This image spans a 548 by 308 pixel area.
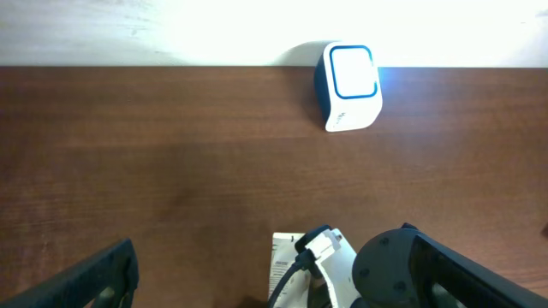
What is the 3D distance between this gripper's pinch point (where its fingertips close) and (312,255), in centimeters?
18.9

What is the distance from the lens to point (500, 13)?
1.541 ft

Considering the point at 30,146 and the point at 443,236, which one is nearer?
the point at 30,146

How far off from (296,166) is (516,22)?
0.48 m

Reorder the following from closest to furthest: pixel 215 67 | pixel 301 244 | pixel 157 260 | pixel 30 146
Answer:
1. pixel 301 244
2. pixel 157 260
3. pixel 30 146
4. pixel 215 67

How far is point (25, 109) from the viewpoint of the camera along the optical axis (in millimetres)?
414

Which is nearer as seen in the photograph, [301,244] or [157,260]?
[301,244]

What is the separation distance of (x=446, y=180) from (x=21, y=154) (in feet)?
2.18

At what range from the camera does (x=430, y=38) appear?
1.672 feet

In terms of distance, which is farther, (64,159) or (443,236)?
(443,236)

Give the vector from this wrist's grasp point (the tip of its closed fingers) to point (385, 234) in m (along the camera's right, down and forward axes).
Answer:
(0.082, 0.025, 0.109)

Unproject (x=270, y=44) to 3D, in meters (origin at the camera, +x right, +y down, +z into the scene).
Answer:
(-0.010, -0.190, 0.479)

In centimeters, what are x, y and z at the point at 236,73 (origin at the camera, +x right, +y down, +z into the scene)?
(-7.1, -14.9, 50.4)

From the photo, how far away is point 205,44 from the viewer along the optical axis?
0.46 m

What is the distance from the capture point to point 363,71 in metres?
0.45

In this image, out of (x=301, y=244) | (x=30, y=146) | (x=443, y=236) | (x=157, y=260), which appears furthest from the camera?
(x=443, y=236)

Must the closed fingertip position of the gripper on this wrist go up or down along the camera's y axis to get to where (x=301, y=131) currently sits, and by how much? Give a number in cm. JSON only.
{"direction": "up", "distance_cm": 7.4}

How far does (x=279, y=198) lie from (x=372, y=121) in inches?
8.40

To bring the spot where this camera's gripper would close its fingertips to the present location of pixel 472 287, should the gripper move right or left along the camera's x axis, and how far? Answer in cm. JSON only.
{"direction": "right", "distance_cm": 4.6}

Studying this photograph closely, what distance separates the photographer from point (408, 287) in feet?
0.53

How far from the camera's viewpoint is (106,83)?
1.488 ft

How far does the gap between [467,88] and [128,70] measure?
0.67 metres

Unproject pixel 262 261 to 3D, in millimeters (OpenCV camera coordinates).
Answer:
(-18, 145, 379)

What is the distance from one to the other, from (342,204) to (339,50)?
24.9 centimetres

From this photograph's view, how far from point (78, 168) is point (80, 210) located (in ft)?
0.20

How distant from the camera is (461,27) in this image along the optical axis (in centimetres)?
49.5

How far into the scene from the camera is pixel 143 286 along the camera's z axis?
0.34 metres
